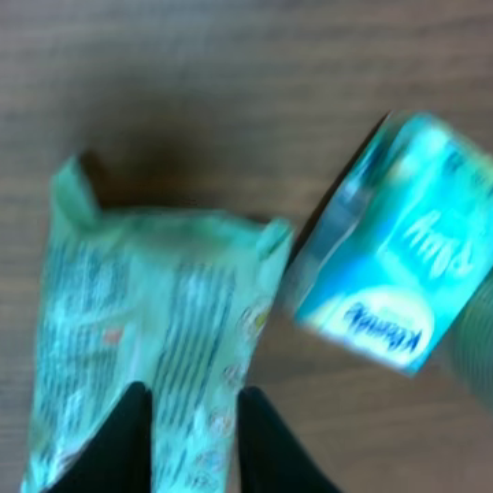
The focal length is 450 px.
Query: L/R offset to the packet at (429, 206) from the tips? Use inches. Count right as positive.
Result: +2.6
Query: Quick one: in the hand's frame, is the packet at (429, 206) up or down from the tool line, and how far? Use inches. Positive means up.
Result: +1.1
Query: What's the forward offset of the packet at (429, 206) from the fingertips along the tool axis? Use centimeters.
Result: 5.3
